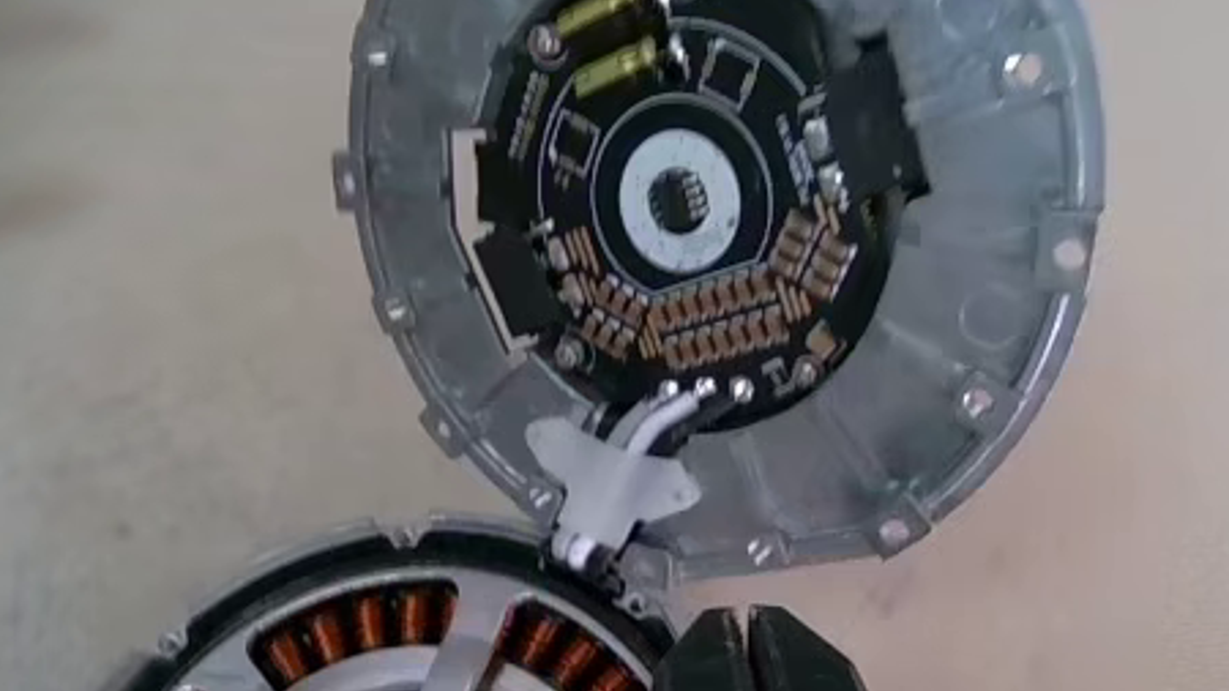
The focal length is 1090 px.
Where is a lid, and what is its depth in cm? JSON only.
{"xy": [719, 176], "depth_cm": 11.4}
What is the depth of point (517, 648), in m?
0.116
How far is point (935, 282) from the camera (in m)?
0.106
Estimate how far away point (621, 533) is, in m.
0.107
